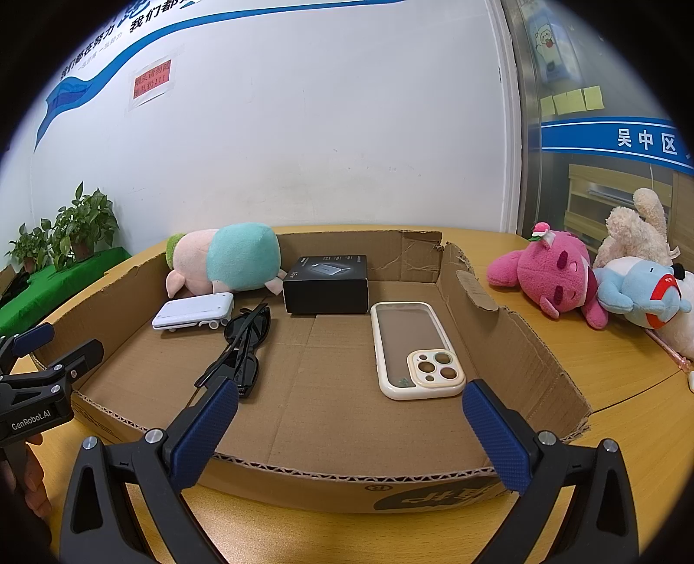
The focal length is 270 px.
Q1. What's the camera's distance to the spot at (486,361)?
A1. ~20.5 centimeters

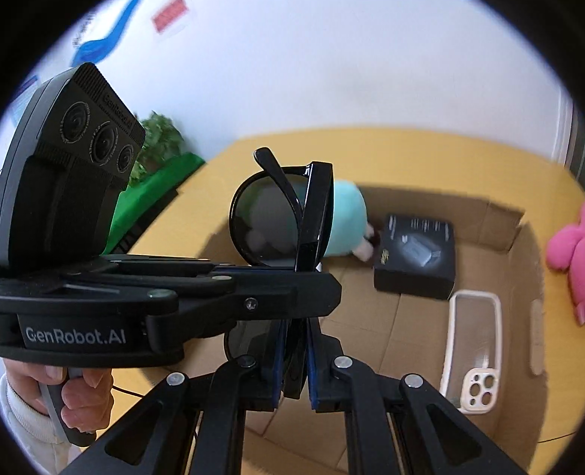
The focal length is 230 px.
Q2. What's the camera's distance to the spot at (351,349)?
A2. ~23.4 centimeters

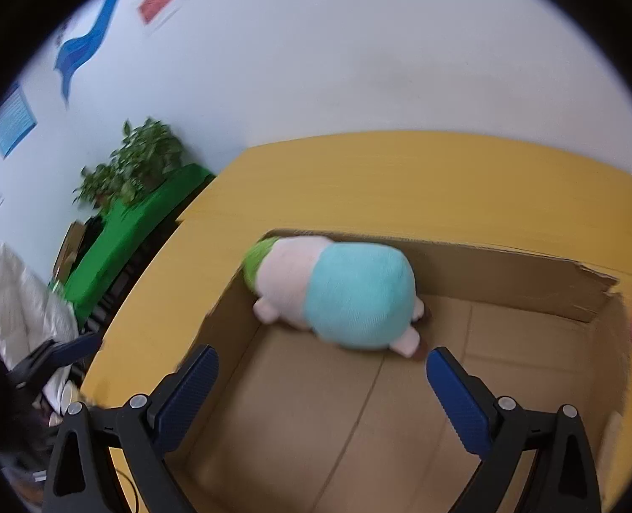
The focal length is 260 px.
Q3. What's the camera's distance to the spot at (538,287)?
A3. ~20.2 centimeters

